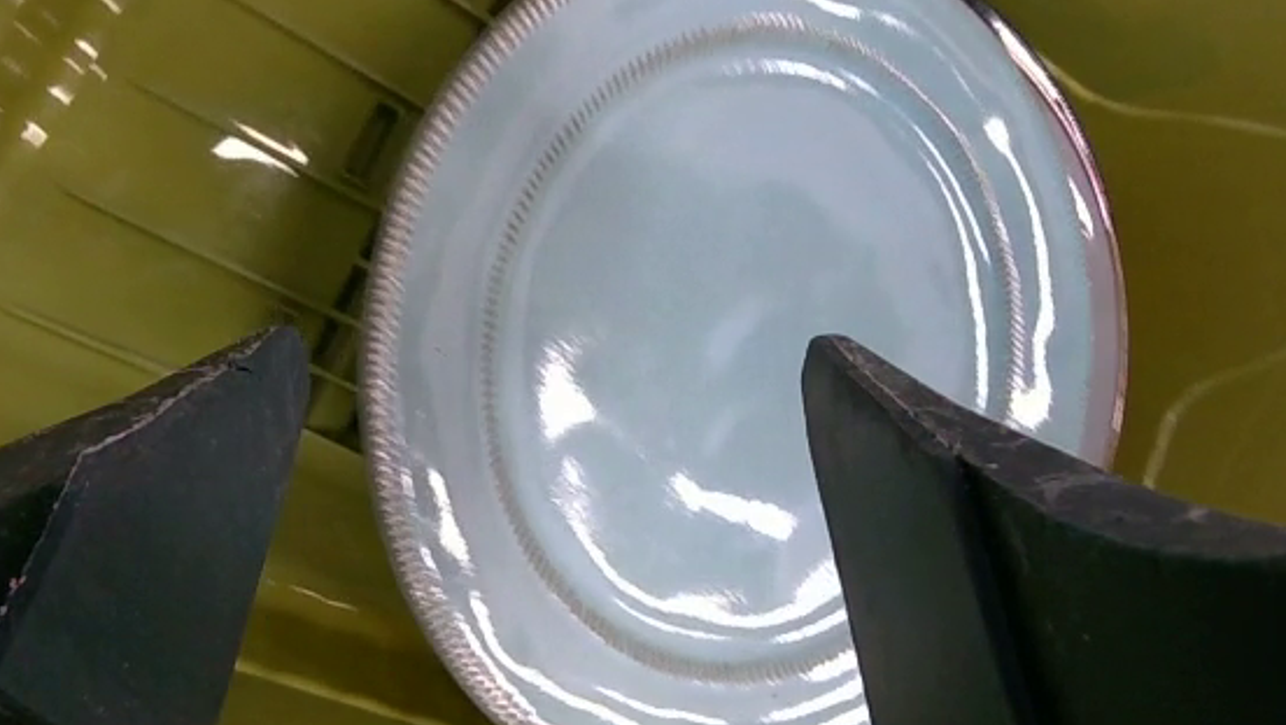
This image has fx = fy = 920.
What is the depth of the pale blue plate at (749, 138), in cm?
23.6
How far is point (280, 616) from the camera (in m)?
0.24
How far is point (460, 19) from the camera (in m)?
0.26
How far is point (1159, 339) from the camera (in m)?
0.32
